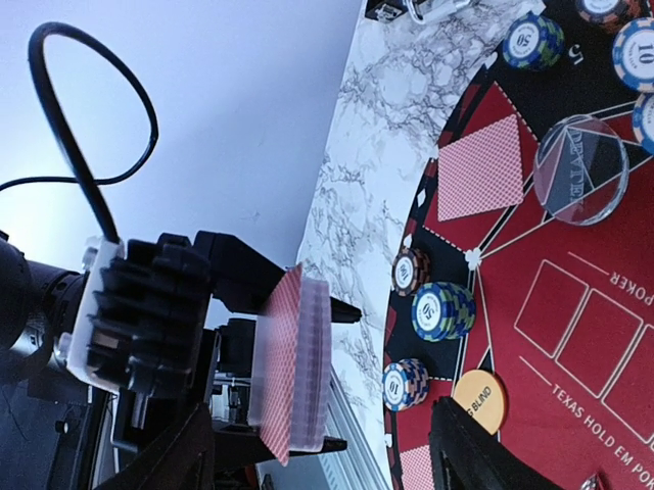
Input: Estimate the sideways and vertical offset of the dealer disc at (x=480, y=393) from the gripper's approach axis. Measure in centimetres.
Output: The in-plane displacement from the gripper axis to the dealer disc at (x=480, y=393) amounts to 10.5 centimetres to the right and 8.9 centimetres down.
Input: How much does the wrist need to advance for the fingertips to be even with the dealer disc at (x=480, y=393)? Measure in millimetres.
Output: Moving straight along its axis, the tool tip reaches the level of the dealer disc at (x=480, y=393) after 74 millimetres.
